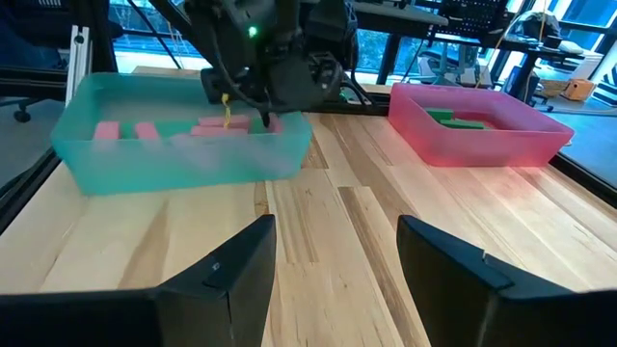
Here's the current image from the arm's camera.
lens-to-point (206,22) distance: 27.2 cm
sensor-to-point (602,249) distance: 36.7 cm
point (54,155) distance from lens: 35.7 cm
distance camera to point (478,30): 212.1 cm
